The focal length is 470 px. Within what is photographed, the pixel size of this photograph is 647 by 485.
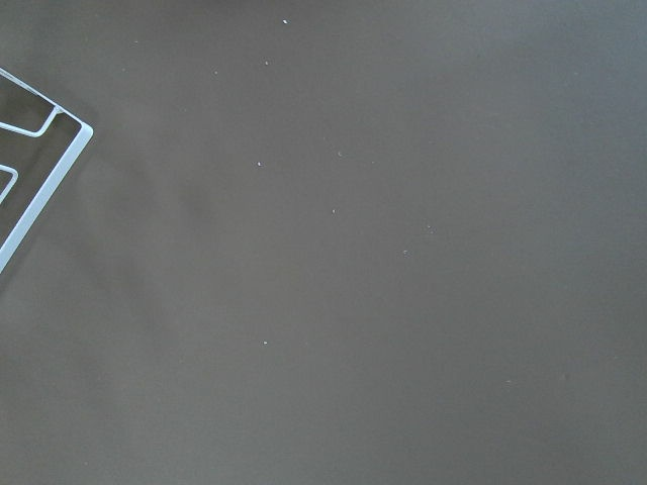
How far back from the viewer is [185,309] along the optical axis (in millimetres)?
345

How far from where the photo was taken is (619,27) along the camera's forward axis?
34.8cm

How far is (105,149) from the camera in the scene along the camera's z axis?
0.35 metres

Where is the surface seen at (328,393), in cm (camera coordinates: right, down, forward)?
(0.3, 10.7, 33.9)

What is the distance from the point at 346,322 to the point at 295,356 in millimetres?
44

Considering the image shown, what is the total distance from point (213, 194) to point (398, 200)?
137 mm

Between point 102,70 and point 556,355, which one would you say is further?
point 102,70

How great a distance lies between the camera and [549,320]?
0.34m

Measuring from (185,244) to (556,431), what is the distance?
299 millimetres

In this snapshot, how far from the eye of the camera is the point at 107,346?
34.6 cm

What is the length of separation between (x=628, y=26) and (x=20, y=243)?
0.48 m

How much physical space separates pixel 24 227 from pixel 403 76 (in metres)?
0.31

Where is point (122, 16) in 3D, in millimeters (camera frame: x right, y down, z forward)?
(-154, -176, 360)

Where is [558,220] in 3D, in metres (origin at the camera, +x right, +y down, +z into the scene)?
(0.170, -0.018, 0.341)

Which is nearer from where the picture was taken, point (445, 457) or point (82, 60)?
point (445, 457)

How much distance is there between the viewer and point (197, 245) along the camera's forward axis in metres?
0.35

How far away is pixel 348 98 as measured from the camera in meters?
0.35

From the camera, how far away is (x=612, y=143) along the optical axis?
0.34 m

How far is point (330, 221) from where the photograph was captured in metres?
0.35

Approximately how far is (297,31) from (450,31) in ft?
0.38

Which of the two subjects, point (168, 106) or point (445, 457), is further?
point (168, 106)
